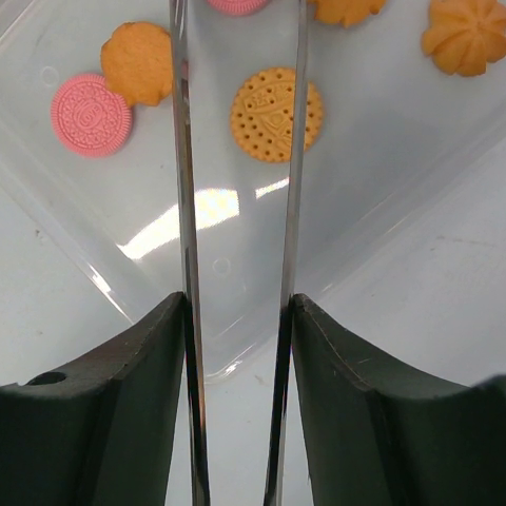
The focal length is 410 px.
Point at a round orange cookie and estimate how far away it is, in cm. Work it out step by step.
Location: (136, 60)
Edge pixels: (134, 22), (138, 102)
Size in the image = √((138 − 134)² + (102 − 22)²) = 80 px
Actual size ≈ 3.9 cm
Distance from the camera = focal length × actual size / size in the image = 410 × 3.9 / 80 = 20.0 cm
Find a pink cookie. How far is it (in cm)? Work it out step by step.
Location: (92, 118)
Edge pixels: (60, 86), (118, 147)
Size in the image = √((118 − 60)² + (147 − 86)²) = 84 px
Actual size ≈ 4.5 cm
Distance from the camera = focal length × actual size / size in the image = 410 × 4.5 / 84 = 22.0 cm
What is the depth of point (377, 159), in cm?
22.3
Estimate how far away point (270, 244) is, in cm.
23.7
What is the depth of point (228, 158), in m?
0.229
